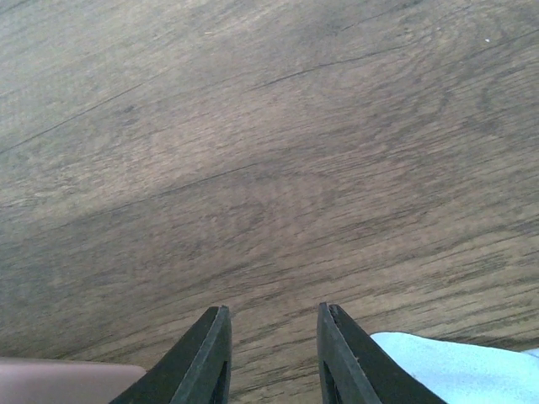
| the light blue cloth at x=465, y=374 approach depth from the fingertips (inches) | 0.4 |
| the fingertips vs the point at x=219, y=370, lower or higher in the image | higher |
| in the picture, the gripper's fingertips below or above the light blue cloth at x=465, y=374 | above |
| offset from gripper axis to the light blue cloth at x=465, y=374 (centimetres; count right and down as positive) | +7.0, +3.5 |
